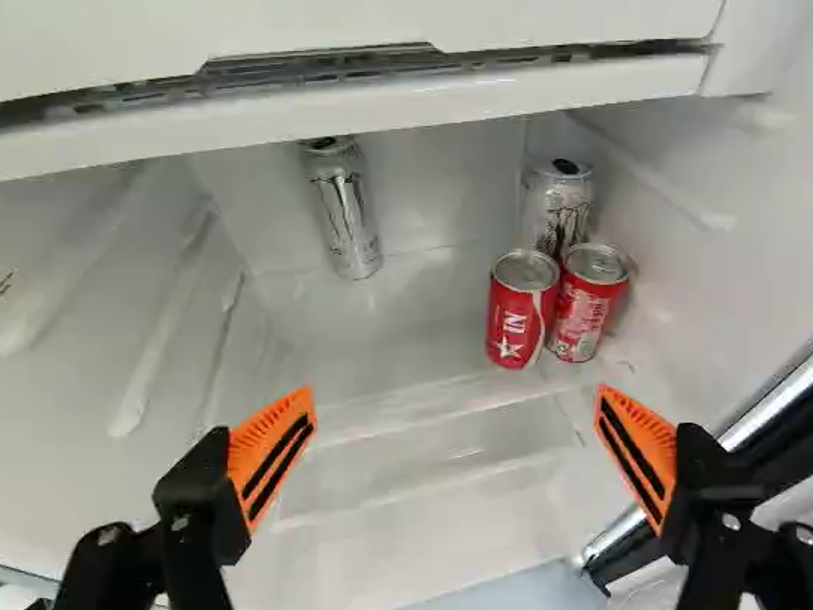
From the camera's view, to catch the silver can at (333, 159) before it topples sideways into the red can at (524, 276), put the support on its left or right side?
right
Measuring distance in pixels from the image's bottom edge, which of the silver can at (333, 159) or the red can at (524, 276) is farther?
the silver can
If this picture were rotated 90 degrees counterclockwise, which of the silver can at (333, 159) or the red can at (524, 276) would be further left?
the silver can
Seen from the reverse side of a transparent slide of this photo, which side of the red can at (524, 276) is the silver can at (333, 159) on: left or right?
right
